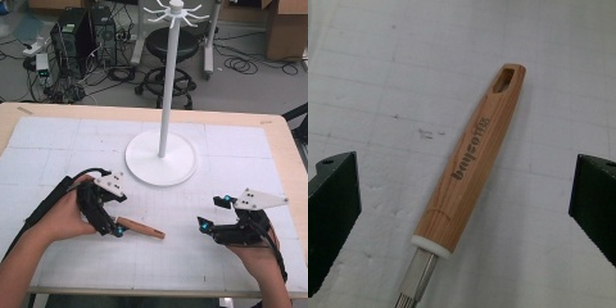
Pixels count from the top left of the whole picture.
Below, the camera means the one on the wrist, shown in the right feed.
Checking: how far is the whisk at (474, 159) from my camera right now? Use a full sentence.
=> Along the camera's viewing axis, the whisk at (474, 159) is 13.9 cm out.
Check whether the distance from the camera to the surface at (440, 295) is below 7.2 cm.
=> No
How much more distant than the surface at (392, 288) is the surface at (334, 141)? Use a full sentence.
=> Compared with the surface at (392, 288), the surface at (334, 141) is farther from the lens by 2.1 cm.
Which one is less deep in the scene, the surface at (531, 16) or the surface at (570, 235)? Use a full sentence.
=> Depth-wise, of the surface at (531, 16) and the surface at (570, 235), the nearer is the surface at (570, 235).
